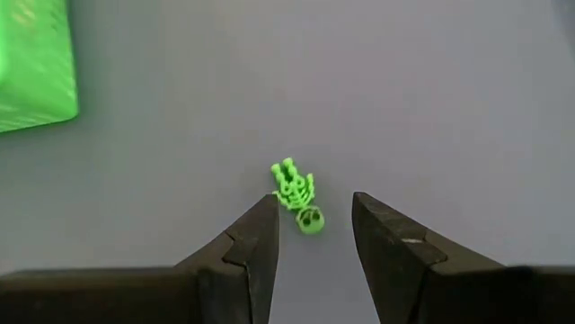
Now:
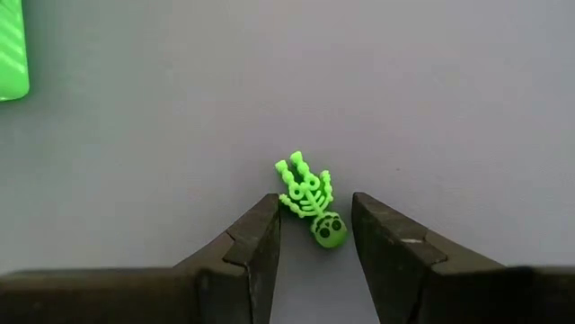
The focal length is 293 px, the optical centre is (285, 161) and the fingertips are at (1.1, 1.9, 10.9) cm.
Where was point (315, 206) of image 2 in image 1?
[300, 201]
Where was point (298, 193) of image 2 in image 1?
[287, 190]
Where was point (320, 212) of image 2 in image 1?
[304, 206]
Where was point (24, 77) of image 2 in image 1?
[77, 103]
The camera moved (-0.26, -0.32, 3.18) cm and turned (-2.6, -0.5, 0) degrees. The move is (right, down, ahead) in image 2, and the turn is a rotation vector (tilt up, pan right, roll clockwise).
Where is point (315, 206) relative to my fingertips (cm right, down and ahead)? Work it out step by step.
In image 1: (300, 201)
Lens distortion: small
Corrected for the turn = (300, 201) rotated by (2.6, 0.5, 0) degrees = (302, 188)
Disparity in y = 188 - 206 = -18 px
Pixels from centre = 188 - 161 = 27 px
Depth = (focal length · move down - pixels from centre · move ahead) / disparity = (293 · (-0.32) - 27 · 3.18) / (-18) = (-93.76 - 85.86) / (-18) = -179.62 / (-18) = 10.0 cm
Right of the camera = (x - centre x) · depth / focal length = (315 - 285) · 10.0 / 293 = 1.0 cm
Down from the camera = (y - centre y) · depth / focal length = (206 - 161) · 10.0 / 293 = 1.5 cm
Offset = (right, down, depth) - fingertips = (1.0, 1.5, 10.0) - (1.1, 1.9, 10.9) = (-0.1, -0.4, -0.9) cm
Would the fingertips close on that exact spot? yes
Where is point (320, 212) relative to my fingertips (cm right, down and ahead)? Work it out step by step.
In image 1: (304, 206)
Lens distortion: small
Corrected for the turn = (304, 206) rotated by (2.6, 0.5, 0) degrees = (306, 192)
Disparity in y = 192 - 212 = -20 px
Pixels from centre = 192 - 161 = 31 px
Depth = (focal length · move down - pixels from centre · move ahead) / disparity = (293 · (-0.32) - 31 · 3.18) / (-20) = (-93.76 - 98.58) / (-20) = -192.34 / (-20) = 9.6 cm
Right of the camera = (x - centre x) · depth / focal length = (320 - 285) · 9.6 / 293 = 1.1 cm
Down from the camera = (y - centre y) · depth / focal length = (212 - 161) · 9.6 / 293 = 1.7 cm
Offset = (right, down, depth) - fingertips = (1.1, 1.7, 9.6) - (1.1, 1.9, 10.9) = (0.0, -0.2, -1.3) cm
Would the fingertips close on that exact spot? yes
